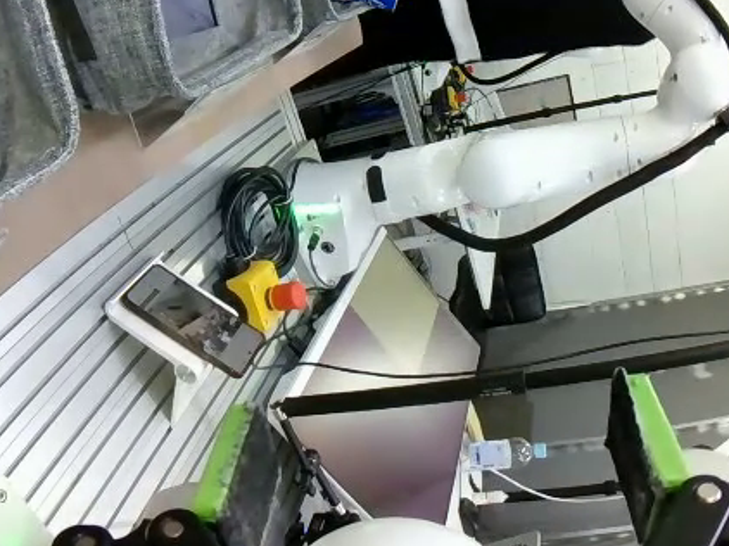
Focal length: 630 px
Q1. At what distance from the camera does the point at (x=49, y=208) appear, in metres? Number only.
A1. 0.387

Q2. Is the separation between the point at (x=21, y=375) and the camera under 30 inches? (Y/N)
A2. Y.

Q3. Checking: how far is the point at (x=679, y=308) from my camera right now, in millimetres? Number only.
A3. 3889

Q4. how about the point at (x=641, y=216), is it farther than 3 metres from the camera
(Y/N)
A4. Y.

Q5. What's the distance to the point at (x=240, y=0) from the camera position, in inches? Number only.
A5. 23.4

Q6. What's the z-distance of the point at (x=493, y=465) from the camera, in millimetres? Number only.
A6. 1281

